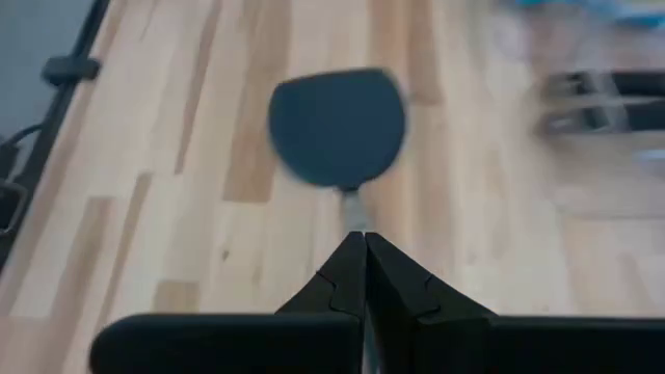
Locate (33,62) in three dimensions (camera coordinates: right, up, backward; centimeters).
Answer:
(-34.6, 14.5, -38.8)

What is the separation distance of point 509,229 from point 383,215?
0.369 ft

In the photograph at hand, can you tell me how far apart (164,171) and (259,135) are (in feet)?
0.326

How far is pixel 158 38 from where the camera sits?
0.397m

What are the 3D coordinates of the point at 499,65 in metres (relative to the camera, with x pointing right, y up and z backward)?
(0.182, 0.133, -0.366)

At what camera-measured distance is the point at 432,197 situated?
12.35 inches

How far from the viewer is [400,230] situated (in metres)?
0.304

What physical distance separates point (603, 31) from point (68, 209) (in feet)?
1.948

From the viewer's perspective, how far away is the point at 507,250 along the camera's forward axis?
294mm

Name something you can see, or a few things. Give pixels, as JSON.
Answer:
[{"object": "black spatula", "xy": [338, 124]}]

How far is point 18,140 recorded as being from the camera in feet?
1.099

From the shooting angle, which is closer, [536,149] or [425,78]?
[536,149]

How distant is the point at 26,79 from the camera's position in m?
0.378

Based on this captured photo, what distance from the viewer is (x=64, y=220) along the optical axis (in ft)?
1.040

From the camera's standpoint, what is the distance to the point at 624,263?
28.7 centimetres

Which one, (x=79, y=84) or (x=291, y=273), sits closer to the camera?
(x=291, y=273)

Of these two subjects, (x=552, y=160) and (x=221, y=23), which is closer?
(x=552, y=160)

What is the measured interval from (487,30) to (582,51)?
0.102 meters
